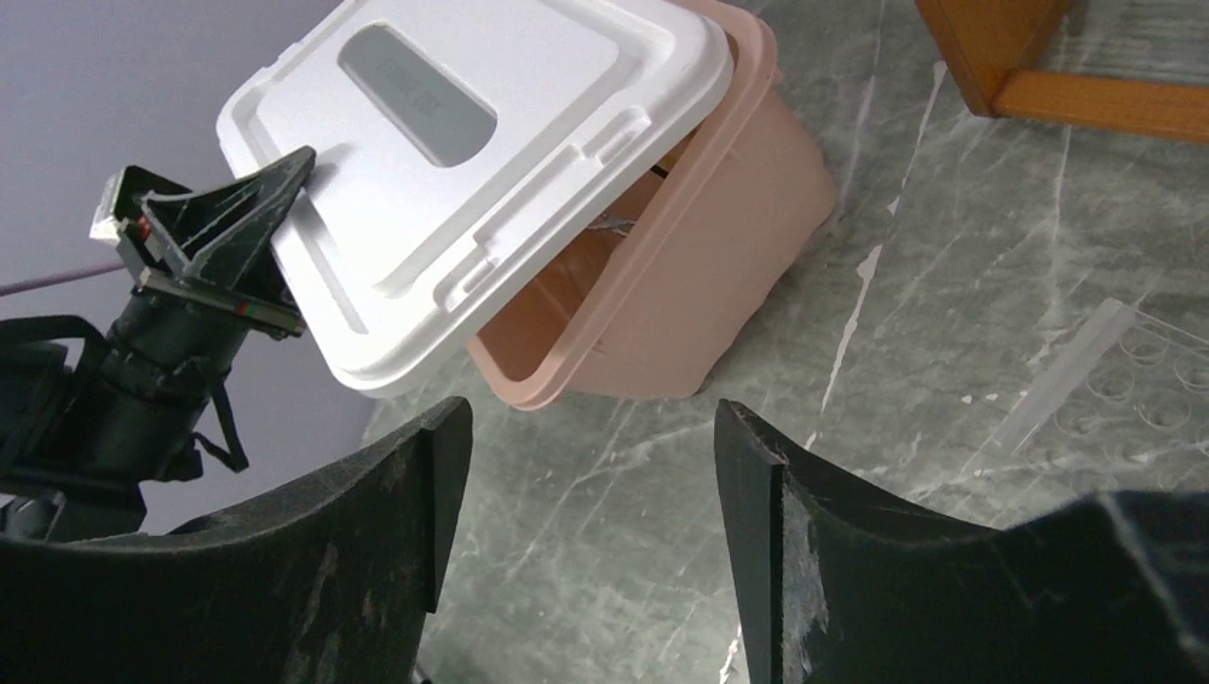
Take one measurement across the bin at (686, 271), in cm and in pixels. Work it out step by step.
Real span ≈ 17.5 cm
Edge pixels: (580, 391), (777, 68)
Span in the image = √((777 - 580)² + (391 - 68)²) = 378 px
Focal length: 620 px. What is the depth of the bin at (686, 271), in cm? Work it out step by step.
Distance = focal length × real span / span in the image = 620 × 17.5 / 378 = 28.7 cm
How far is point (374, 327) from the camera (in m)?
0.25
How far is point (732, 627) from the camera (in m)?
0.36
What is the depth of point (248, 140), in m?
0.35
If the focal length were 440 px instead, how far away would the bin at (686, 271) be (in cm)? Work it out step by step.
Distance = focal length × real span / span in the image = 440 × 17.5 / 378 = 20.4 cm
